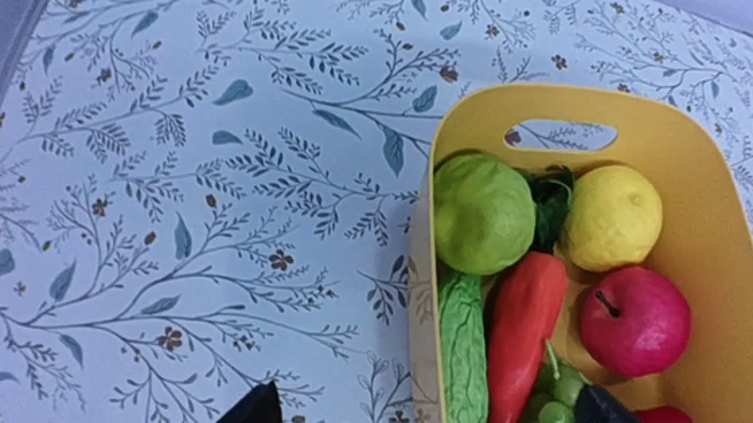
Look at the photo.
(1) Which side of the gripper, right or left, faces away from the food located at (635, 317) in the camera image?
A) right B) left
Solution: B) left
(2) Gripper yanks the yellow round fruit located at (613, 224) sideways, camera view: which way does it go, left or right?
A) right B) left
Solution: B) left
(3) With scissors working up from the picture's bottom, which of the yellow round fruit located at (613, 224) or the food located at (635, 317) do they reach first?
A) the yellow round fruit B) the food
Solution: B) the food
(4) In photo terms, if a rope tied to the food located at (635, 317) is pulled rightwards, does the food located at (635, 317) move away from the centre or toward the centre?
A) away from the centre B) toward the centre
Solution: A) away from the centre
